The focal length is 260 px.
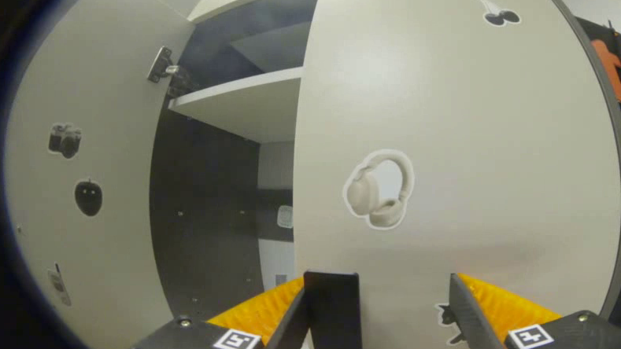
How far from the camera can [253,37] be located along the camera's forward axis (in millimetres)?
387

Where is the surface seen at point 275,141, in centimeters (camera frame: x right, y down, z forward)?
(-7.7, -7.9, 53.2)

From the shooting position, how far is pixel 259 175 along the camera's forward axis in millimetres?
548

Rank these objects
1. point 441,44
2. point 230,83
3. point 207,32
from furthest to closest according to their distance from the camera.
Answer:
1. point 207,32
2. point 230,83
3. point 441,44

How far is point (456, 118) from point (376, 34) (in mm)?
100

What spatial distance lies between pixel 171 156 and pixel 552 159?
43.8cm

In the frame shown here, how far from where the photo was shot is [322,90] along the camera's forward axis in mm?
173

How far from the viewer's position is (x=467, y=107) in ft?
0.442

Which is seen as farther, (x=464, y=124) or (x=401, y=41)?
(x=401, y=41)

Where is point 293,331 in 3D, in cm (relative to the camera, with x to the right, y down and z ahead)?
(-1.4, 8.2, 9.8)

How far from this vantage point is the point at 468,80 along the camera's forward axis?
0.446ft

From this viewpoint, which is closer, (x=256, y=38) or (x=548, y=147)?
(x=548, y=147)

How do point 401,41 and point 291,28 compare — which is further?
point 291,28

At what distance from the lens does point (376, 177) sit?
15.1 cm

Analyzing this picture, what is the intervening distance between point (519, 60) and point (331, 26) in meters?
0.157

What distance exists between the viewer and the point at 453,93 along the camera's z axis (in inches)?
5.47

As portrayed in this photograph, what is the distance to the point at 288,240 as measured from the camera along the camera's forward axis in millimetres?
515

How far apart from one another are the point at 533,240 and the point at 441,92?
130mm

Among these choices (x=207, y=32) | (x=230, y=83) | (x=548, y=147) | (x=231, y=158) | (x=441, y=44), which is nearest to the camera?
(x=548, y=147)

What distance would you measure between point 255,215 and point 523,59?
53.7cm

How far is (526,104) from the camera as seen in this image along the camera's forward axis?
11.8 centimetres

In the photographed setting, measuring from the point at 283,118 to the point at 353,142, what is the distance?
0.253 meters

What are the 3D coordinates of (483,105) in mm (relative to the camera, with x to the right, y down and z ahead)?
(110, -53, 130)
